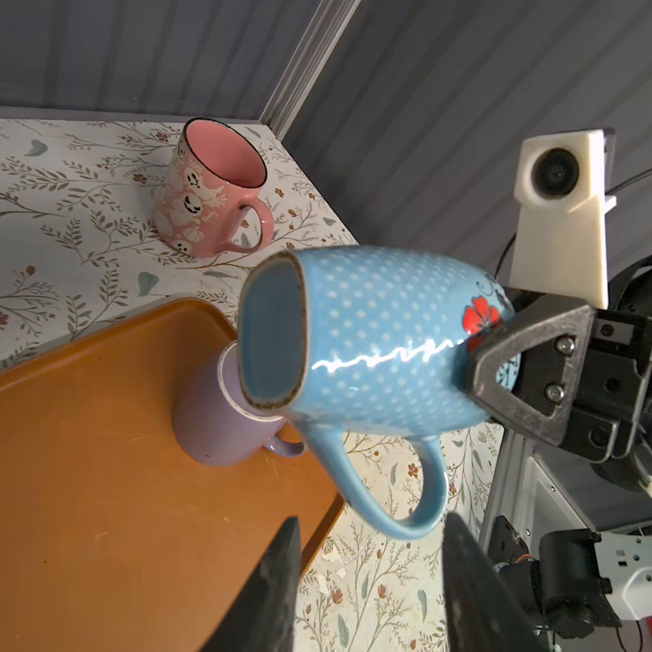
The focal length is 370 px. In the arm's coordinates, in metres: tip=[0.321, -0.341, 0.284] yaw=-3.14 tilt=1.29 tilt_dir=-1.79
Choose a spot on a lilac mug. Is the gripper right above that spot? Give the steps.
Lilac mug: pixel (211, 435)
Going straight down, the gripper lands at: (133, 636)
Gap right in the picture ≈ 0.002 m
Gap up in the picture ≈ 0.118 m
Picture right, in the arm's axes = (cos(yaw), sin(yaw)) = (cos(-3.14), sin(-3.14)) = (-1.000, -0.002)
Picture up, in the arm's axes = (-sin(yaw), cos(yaw)) = (0.002, -1.000)
Move = gap right * picture right + gap up * picture up = 0.002 * (-1.000, -0.002) + 0.118 * (0.002, -1.000) = (-0.002, -0.118) m
New position = tip + move = (0.321, -0.341) + (-0.002, -0.118) = (0.319, -0.459) m
Length of the move = sqrt((-0.002)^2 + (-0.118)^2) = 0.118 m
Lined up (within 0.02 m)? 0.118 >= 0.02, so no
